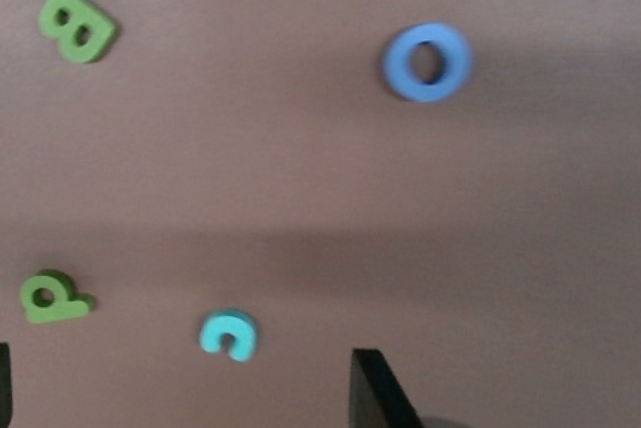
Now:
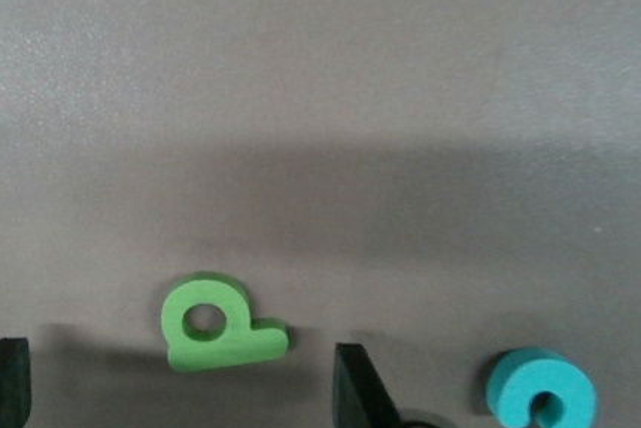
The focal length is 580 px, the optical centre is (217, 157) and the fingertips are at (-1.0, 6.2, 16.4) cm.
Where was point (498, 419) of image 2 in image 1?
[202, 347]
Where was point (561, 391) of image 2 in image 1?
[233, 332]
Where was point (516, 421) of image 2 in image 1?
[212, 348]
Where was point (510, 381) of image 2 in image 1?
[208, 327]
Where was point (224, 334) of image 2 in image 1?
[54, 304]
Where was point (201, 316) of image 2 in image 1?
[42, 294]
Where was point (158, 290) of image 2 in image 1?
[20, 279]
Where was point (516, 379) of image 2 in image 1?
[211, 326]
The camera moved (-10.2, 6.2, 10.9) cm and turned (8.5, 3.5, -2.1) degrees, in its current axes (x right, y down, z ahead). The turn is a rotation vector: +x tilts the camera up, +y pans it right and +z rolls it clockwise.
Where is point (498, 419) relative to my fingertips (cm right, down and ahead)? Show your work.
Match in image 1: (202, 347)
Lens distortion: small
With the camera's turn undone = (202, 347) rotated by (-8.5, -3.5, 2.1) degrees = (155, 448)
Parallax in x = 155 - 498 = -343 px
Pixels from centre = 155 - 217 = -62 px
Depth = (focal length × move right - pixels from centre × move ahead) / parallax = (580 × (-10.2) - (-62) × 10.9) / (-343) = (-5916 - (-675.8)) / (-343) = -5240.2 / (-343) = 15.3 cm
Right of the camera = (x - centre x) × depth / focal length = (498 - 217) × 15.3 / 580 = 7.4 cm
Down from the camera = (y - centre y) × depth / focal length = (419 - 157) × 15.3 / 580 = 6.9 cm
Offset = (right, down, depth) - fingertips = (7.4, 6.9, 15.3) - (-1.0, 6.2, 16.4) = (8.4, 0.7, -1.1) cm
Between the fingers? no
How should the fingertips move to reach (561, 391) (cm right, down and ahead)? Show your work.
Match in image 1: (233, 332)
Lens distortion: small
With the camera's turn undone = (233, 332) rotated by (-8.5, -3.5, 2.1) degrees = (189, 431)
Parallax in x = 189 - 561 = -372 px
Pixels from centre = 189 - 217 = -28 px
Depth = (focal length × move right - pixels from centre × move ahead) / parallax = (580 × (-10.2) - (-28) × 10.9) / (-372) = (-5916 - (-305.2)) / (-372) = -5610.8 / (-372) = 15.1 cm
Right of the camera ≈ 9.1 cm
Down from the camera ≈ 6.2 cm
Offset = (right, down, depth) - fingertips = (9.1, 6.2, 15.1) - (-1.0, 6.2, 16.4) = (10.1, 0.0, -1.3) cm
Between the fingers? no
